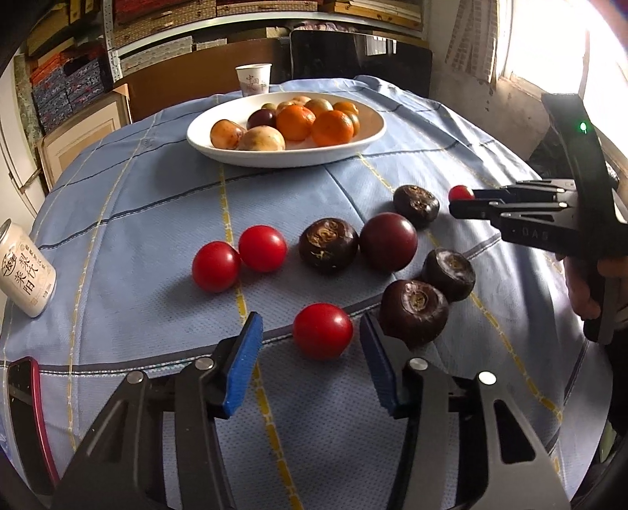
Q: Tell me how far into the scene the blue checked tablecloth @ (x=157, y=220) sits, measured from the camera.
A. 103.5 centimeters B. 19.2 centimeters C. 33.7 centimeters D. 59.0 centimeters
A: B
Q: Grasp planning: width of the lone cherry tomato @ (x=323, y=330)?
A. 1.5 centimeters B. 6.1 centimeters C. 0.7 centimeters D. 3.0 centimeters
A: D
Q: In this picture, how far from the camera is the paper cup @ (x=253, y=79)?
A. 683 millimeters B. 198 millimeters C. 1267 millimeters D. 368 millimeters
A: D
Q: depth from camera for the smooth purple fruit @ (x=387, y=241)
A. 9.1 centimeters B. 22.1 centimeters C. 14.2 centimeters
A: C
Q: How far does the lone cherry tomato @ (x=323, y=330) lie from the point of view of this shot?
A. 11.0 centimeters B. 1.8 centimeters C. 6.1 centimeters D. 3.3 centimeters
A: A
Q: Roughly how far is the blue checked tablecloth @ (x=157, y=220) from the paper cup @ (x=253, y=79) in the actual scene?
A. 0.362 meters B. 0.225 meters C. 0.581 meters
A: A
